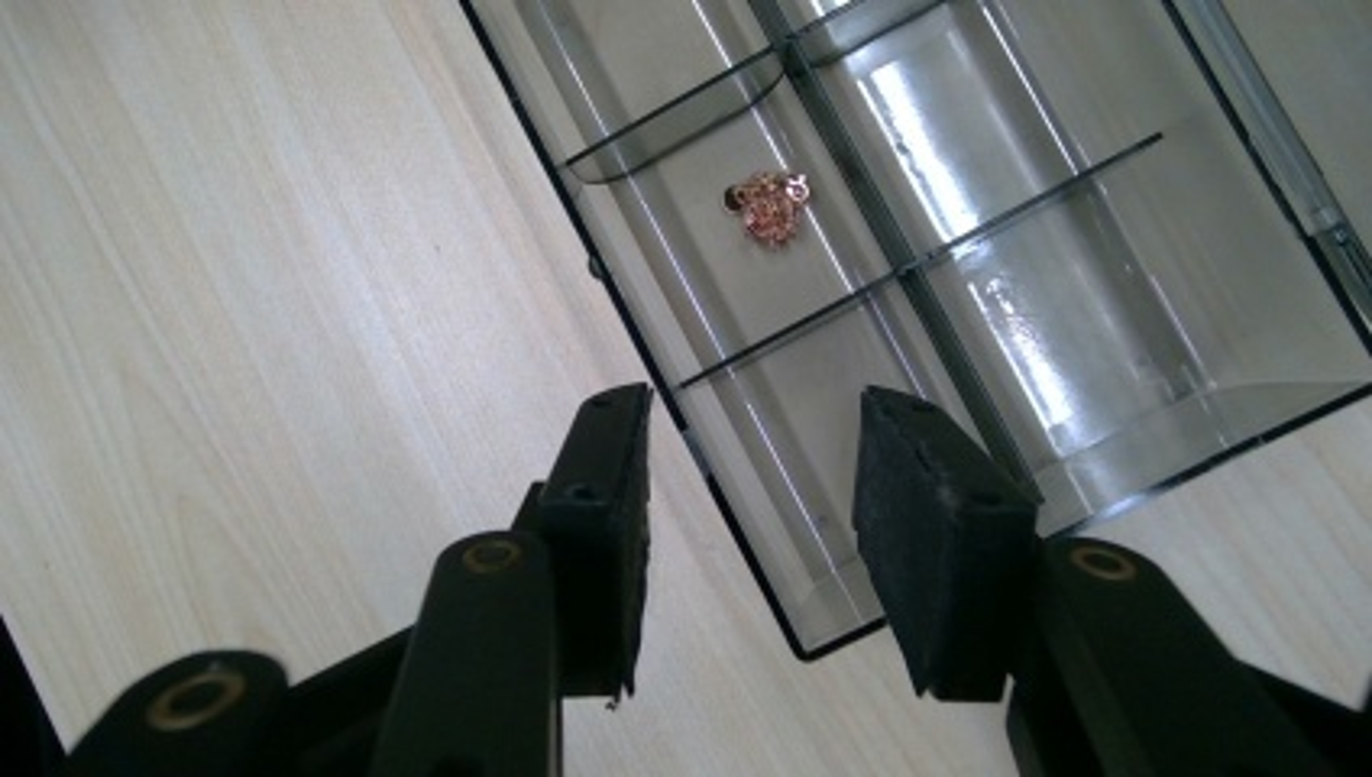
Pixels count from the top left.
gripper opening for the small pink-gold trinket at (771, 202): 1.9 cm
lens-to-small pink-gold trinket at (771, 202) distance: 18.2 cm
